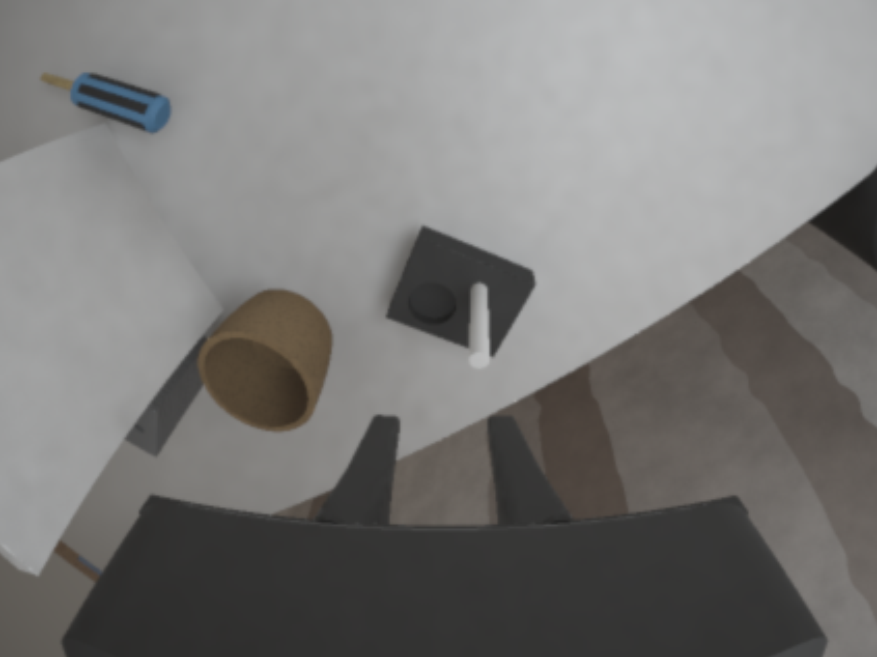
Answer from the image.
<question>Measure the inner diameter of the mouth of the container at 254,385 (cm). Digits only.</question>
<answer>6.0</answer>
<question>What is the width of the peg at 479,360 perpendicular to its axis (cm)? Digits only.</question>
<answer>0.8</answer>
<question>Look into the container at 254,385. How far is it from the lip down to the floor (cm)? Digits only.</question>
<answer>4.7</answer>
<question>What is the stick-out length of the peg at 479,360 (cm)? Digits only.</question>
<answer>5.6</answer>
